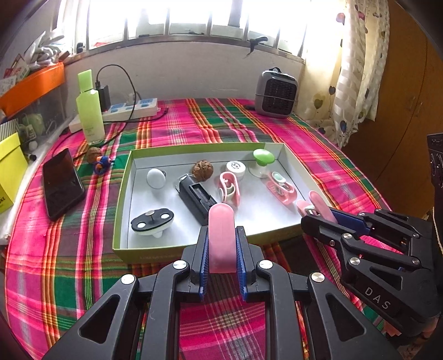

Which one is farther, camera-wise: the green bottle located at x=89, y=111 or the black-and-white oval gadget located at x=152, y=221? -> green bottle
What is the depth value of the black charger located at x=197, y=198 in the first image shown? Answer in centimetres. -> 18.3
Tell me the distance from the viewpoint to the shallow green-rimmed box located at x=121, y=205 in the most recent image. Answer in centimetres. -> 15.4
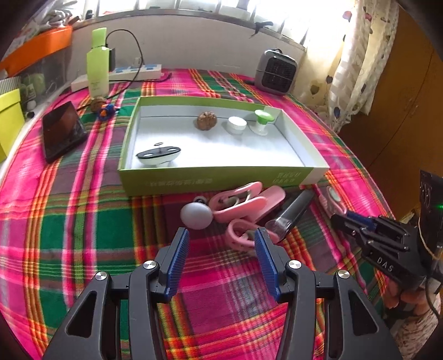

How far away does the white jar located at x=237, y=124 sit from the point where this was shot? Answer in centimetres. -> 22.7
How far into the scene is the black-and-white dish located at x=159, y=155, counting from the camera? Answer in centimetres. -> 14.6
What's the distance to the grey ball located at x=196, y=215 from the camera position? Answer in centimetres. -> 13.0
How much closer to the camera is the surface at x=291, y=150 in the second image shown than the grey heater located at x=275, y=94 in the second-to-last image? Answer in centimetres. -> 13.6
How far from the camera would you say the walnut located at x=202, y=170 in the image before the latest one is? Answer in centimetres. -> 21.5
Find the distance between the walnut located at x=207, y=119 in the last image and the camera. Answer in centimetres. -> 21.5
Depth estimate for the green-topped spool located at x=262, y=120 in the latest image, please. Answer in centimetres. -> 24.1
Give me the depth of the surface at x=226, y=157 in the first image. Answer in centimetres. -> 25.7
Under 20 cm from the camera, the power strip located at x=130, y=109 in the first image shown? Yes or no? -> No.
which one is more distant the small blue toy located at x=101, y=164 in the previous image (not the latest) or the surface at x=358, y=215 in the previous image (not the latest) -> small blue toy located at x=101, y=164 in the previous image (not the latest)
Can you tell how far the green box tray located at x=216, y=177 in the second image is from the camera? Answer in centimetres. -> 15.2
